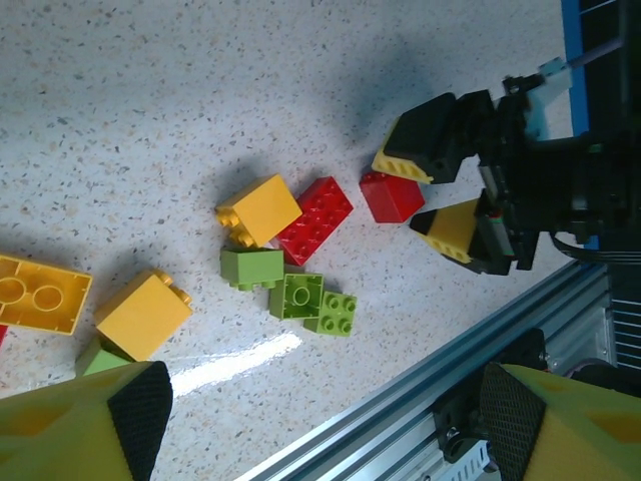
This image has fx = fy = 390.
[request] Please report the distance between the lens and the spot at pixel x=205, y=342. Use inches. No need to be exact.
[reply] approx. 10 inches
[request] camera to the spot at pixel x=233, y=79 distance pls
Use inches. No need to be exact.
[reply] approx. 10 inches
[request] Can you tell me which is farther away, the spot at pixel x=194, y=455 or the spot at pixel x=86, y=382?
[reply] the spot at pixel x=194, y=455
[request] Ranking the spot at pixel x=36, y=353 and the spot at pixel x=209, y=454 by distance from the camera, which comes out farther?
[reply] the spot at pixel x=209, y=454
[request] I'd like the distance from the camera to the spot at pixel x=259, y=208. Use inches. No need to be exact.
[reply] approx. 10 inches
